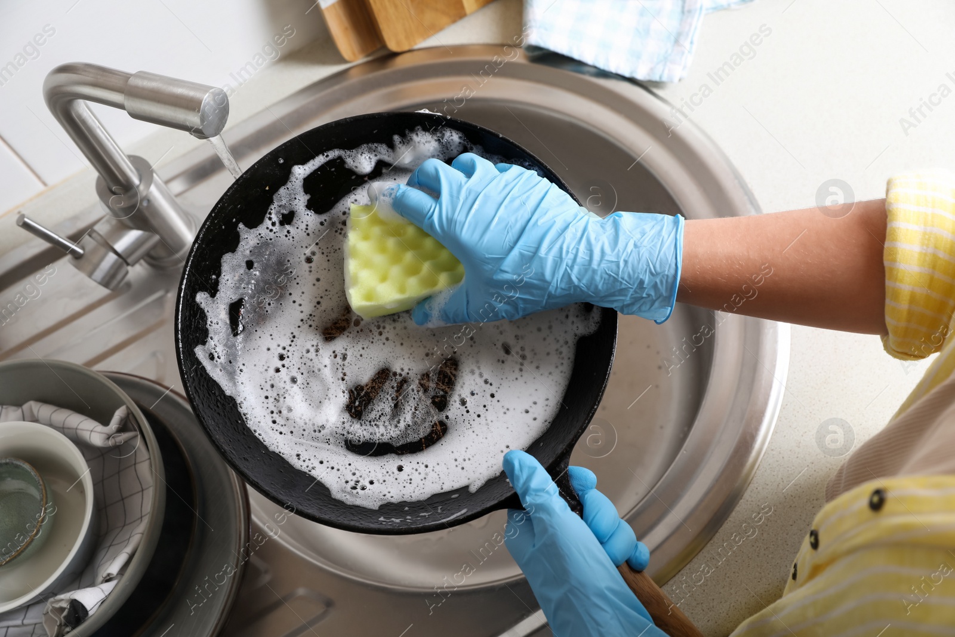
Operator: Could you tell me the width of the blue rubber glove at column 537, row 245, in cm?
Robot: 8.9 cm.
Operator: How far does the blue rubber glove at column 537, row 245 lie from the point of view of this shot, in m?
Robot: 0.473 m.
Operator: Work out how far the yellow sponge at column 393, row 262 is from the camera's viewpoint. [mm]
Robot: 480 mm.
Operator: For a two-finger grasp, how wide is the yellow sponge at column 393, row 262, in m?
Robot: 0.069 m.
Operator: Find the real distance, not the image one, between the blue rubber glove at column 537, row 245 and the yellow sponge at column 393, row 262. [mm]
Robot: 97 mm.
